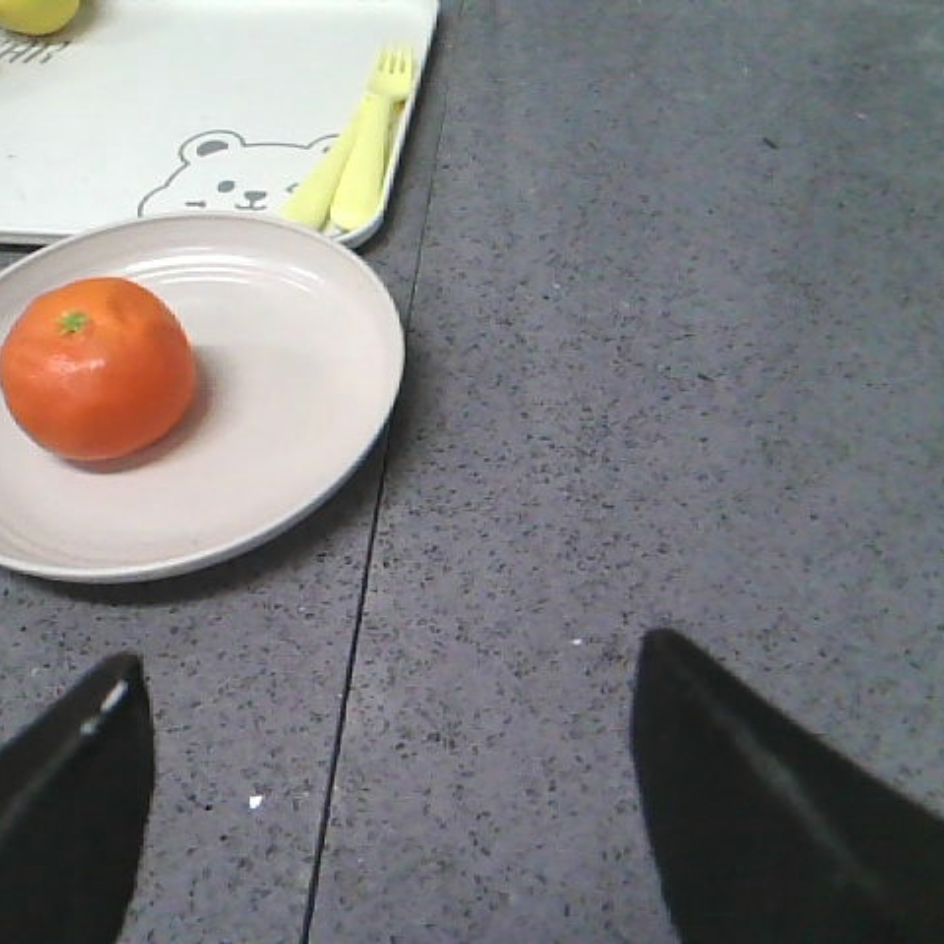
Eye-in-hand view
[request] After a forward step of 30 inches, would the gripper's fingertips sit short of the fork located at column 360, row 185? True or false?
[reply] False.
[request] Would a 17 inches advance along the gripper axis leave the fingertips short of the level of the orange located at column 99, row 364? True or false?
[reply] False.
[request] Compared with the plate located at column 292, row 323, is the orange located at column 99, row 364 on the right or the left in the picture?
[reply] Left.
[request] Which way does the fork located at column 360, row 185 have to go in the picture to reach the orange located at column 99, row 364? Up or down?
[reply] Down.
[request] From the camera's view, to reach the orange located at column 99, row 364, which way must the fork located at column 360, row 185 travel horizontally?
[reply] Left.
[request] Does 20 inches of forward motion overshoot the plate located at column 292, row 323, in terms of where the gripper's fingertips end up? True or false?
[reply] True.
